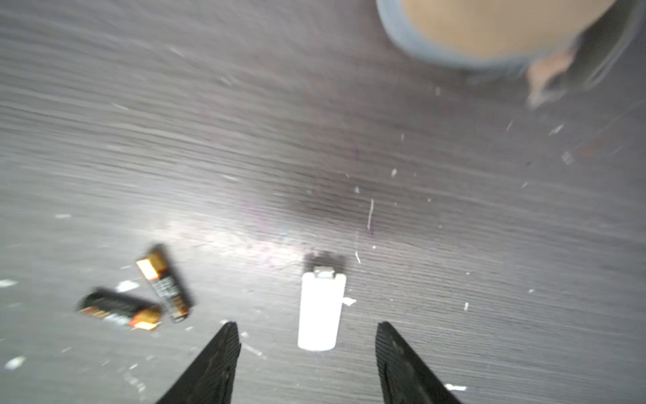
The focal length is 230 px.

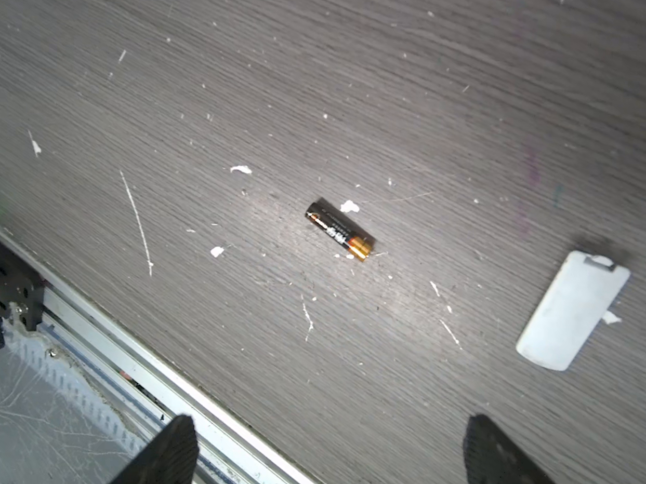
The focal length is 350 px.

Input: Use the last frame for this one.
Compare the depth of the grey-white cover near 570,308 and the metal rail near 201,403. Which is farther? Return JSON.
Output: {"answer": "metal rail"}
